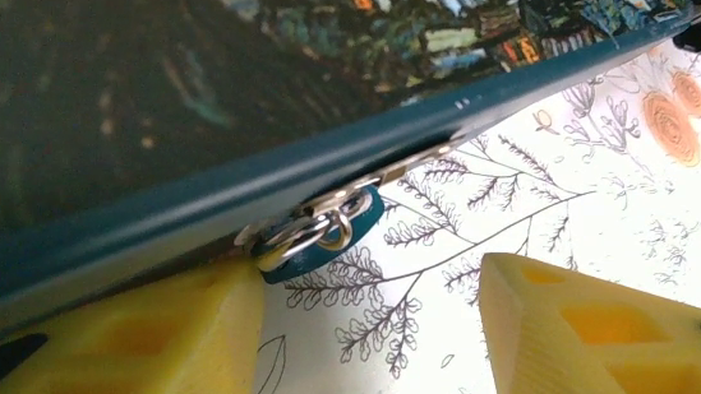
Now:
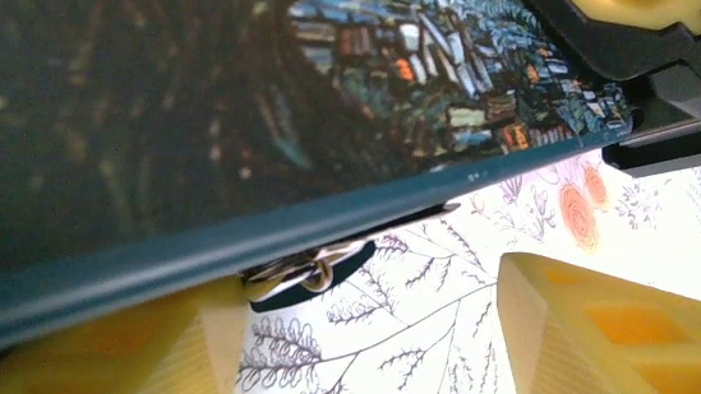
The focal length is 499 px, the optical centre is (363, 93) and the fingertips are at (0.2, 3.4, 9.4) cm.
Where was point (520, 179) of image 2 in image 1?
[591, 90]
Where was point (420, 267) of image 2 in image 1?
[483, 186]
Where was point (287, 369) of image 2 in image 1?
[348, 289]
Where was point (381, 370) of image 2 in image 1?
[448, 287]
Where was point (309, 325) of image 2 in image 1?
[367, 248]
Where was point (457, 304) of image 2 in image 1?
[529, 220]
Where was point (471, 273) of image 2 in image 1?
[542, 189]
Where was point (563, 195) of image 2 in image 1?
[647, 103]
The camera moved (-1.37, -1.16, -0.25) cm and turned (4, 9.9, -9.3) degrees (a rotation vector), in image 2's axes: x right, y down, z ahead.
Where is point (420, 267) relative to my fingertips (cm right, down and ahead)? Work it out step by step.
Same point in image 1: (483, 186)
Lens distortion: small
Without the rotation = (483, 186) rotated by (-4, -9.9, 9.3) degrees = (377, 231)
Parallax in x = 377 - 420 = -43 px
Pixels from centre = 377 - 363 = 14 px
Depth = (focal length · move right - pixels from centre · move ahead) / parallax = (499 · (-1.37) - 14 · (-0.25)) / (-43) = (-683.63 - (-3.5)) / (-43) = -680.13 / (-43) = 15.8 cm
Right of the camera = (x - centre x) · depth / focal length = (420 - 363) · 15.8 / 499 = 1.8 cm
Down from the camera = (y - centre y) · depth / focal length = (267 - 93) · 15.8 / 499 = 5.5 cm
From the fingertips = (right, down, depth) - fingertips = (1.8, 5.5, 15.8) - (0.2, 3.4, 9.4) = (1.6, 2.1, 6.4) cm
Would the fingertips close on that exact spot? no
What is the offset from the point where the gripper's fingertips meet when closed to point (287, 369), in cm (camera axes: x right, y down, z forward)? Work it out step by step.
Same point in image 1: (348, 289)
Lens distortion: small
Without the rotation = (348, 289) rotated by (-4, -9.9, 9.3) degrees = (222, 324)
Parallax in x = 222 - 287 = -65 px
Pixels from centre = 222 - 363 = -141 px
Depth = (focal length · move right - pixels from centre · move ahead) / parallax = (499 · (-1.37) - (-141) · (-0.25)) / (-65) = (-683.63 - 35.25) / (-65) = -718.88 / (-65) = 11.1 cm
Right of the camera = (x - centre x) · depth / focal length = (287 - 363) · 11.1 / 499 = -1.7 cm
Down from the camera = (y - centre y) · depth / focal length = (369 - 93) · 11.1 / 499 = 6.1 cm
From the fingertips = (right, down, depth) - fingertips = (-1.7, 6.1, 11.1) - (0.2, 3.4, 9.4) = (-1.9, 2.7, 1.7) cm
Would the fingertips close on that exact spot? no
